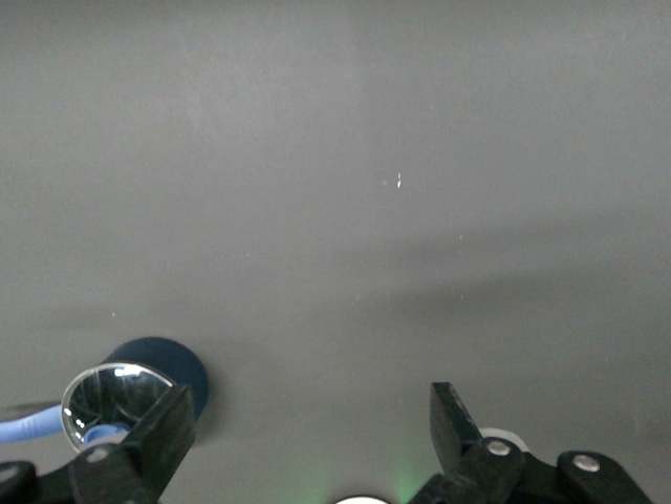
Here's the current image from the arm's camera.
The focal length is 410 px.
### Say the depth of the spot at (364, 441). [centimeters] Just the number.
63.6

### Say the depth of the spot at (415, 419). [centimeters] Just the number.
62.5

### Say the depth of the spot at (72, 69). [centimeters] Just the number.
49.9

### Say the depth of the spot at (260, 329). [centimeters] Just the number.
58.7

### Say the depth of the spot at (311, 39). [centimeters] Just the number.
48.9

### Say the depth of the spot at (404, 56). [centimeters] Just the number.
49.3

